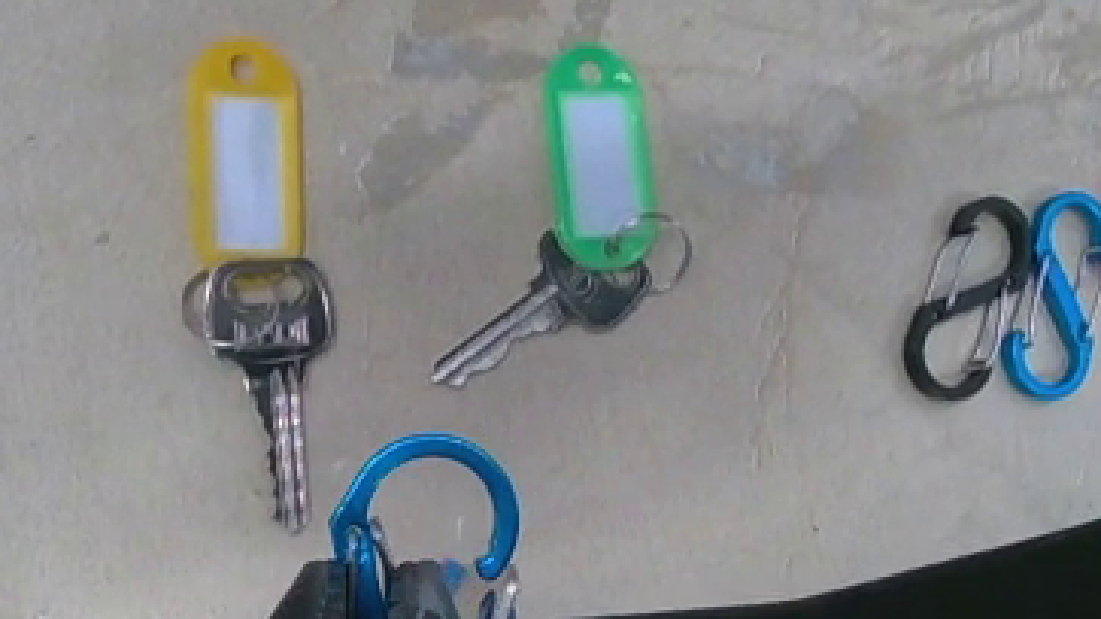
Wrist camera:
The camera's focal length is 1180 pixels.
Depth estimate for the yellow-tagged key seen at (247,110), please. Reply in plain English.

Approximately 9 inches.

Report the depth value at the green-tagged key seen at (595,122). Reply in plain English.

Around 10 inches.

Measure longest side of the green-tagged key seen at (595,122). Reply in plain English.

2 inches or so.

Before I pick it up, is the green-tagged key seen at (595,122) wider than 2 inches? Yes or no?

No

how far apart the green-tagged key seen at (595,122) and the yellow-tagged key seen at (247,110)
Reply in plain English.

Roughly 3 inches in a straight line.

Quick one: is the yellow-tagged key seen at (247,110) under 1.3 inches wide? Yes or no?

Yes

